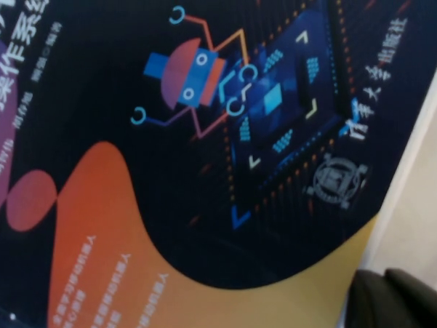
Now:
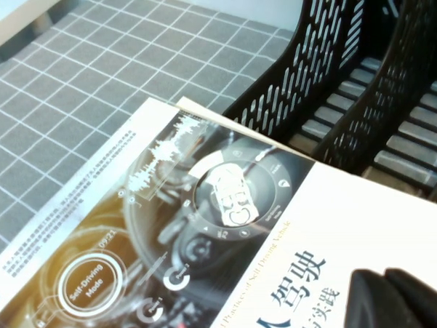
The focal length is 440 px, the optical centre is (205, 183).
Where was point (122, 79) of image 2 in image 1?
out of view
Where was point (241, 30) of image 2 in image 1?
out of view
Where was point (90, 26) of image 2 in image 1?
out of view
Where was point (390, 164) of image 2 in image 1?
out of view
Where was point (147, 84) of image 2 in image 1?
out of view
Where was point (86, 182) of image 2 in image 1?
out of view
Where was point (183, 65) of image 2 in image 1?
out of view
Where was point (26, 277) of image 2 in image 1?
out of view
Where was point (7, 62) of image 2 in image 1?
out of view
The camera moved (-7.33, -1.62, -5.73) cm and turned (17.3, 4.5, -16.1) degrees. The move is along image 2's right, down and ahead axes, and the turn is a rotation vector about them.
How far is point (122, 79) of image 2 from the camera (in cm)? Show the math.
Same point in image 1: out of view, so can't triangulate
Depth ≈ 56.3 cm
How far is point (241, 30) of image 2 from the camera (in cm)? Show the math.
Same point in image 1: out of view, so can't triangulate
Depth ≈ 58.4 cm
